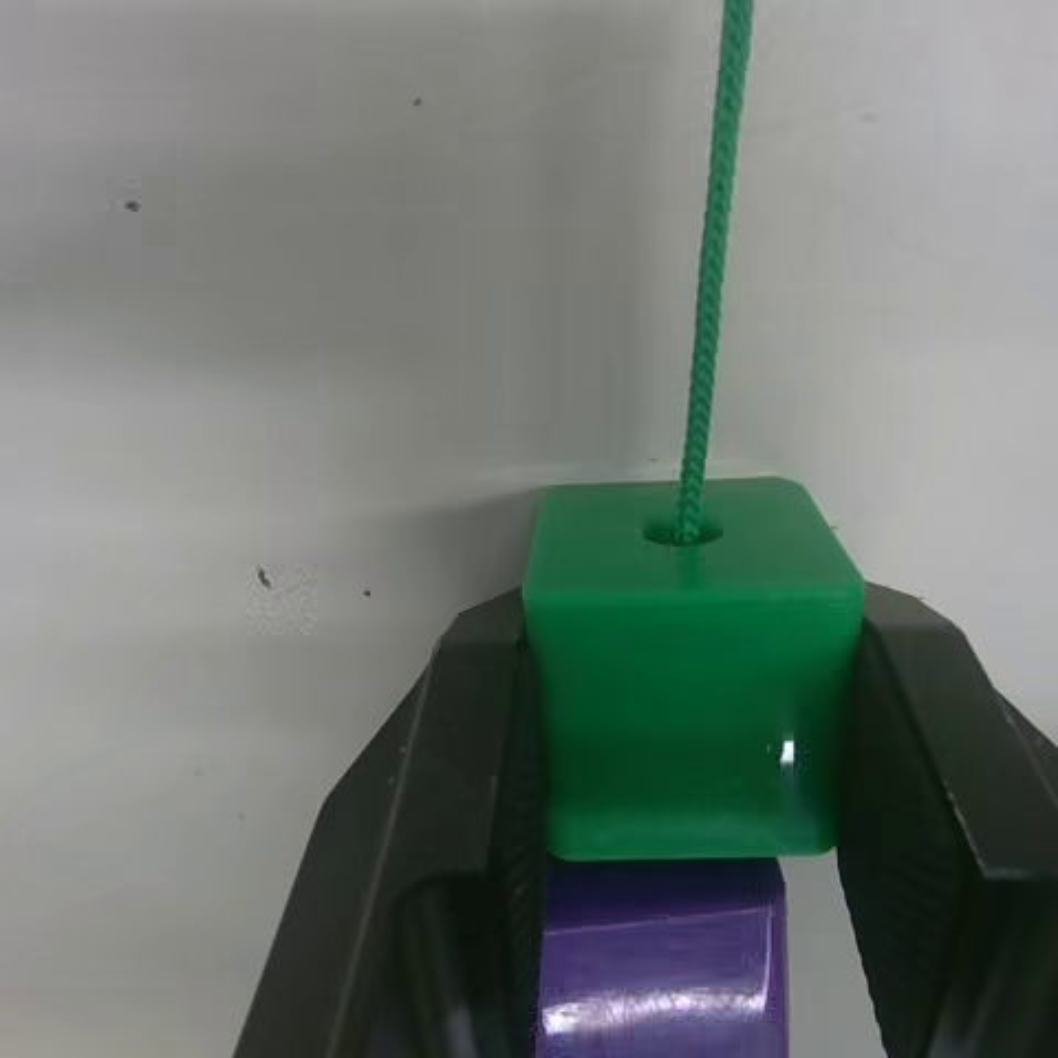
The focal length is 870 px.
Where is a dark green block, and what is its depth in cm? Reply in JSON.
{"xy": [688, 664], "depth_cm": 7.5}
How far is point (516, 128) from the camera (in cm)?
8.2
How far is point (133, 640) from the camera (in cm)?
10.5
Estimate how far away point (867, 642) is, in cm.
7.5
